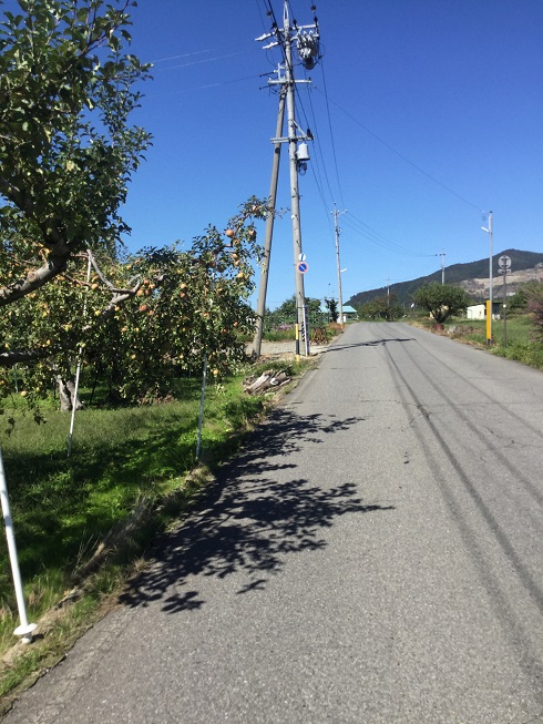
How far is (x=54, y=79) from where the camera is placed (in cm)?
358

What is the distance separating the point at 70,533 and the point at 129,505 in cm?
74

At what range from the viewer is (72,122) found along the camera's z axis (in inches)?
169

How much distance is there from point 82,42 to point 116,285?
14.0 ft

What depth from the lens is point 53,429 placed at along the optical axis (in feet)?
31.9

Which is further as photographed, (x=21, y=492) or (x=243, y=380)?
(x=243, y=380)

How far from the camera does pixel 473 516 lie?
463 centimetres

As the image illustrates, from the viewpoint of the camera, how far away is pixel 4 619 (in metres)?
3.25

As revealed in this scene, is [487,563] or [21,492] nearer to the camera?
[487,563]

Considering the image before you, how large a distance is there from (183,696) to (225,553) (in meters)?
1.60

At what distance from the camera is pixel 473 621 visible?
304cm

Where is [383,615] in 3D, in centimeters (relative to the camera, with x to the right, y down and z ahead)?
(67, 151, 314)

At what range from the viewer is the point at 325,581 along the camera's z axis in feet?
11.8

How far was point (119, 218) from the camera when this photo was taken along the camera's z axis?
4754 millimetres

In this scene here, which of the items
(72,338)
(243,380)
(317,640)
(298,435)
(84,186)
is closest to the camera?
(317,640)

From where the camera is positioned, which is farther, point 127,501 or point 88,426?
point 88,426

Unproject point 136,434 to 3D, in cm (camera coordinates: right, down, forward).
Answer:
(-229, 123, 896)

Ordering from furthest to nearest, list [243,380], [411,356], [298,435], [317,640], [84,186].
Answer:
[411,356] → [243,380] → [298,435] → [84,186] → [317,640]

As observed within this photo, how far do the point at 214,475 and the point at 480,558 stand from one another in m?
3.51

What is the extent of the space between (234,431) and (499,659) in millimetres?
6345

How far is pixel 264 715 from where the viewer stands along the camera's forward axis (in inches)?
93.8

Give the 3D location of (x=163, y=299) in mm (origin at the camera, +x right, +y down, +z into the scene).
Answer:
(-1310, -752, 6375)

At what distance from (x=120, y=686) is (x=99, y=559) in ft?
4.95
